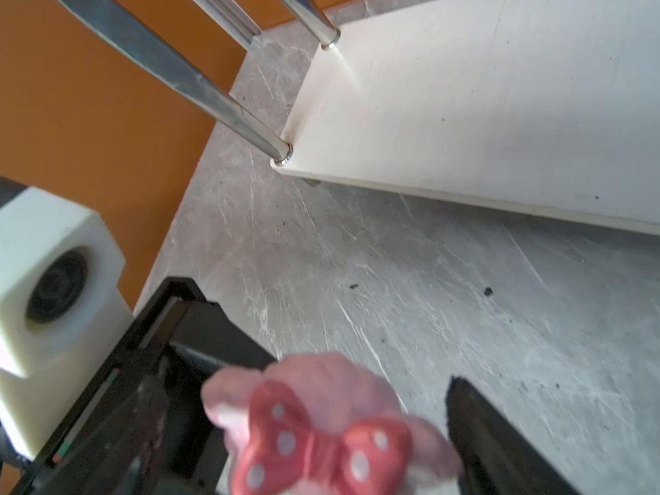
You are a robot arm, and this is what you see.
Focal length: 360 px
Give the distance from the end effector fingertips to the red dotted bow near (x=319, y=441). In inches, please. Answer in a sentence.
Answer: Measured at the fingertips, my distance to the red dotted bow near (x=319, y=441) is 0.5in.
